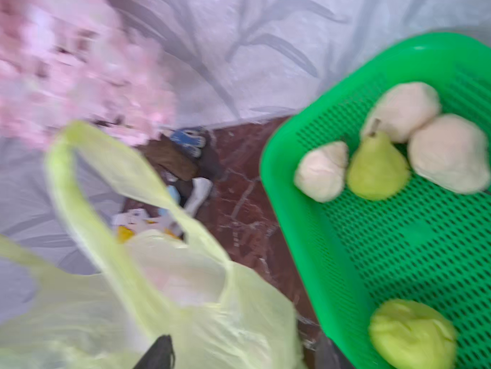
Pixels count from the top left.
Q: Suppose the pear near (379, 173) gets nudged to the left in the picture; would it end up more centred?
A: Yes.
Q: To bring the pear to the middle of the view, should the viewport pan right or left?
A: Right.
